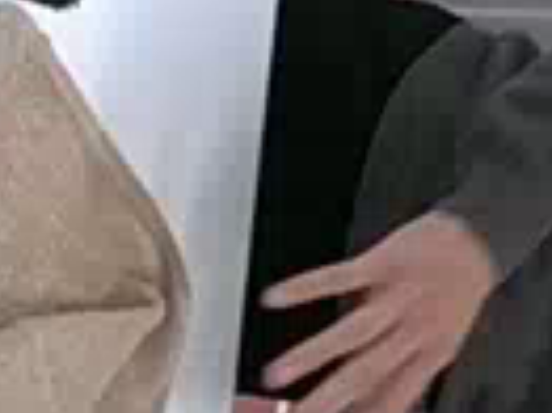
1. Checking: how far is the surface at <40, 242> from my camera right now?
37.6cm
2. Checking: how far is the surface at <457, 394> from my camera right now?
72.1cm
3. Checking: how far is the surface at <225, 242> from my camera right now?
61.2cm
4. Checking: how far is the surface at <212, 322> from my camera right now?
60.5cm
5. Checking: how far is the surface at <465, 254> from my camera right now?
54.1cm
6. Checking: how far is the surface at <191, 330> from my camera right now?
57.9cm
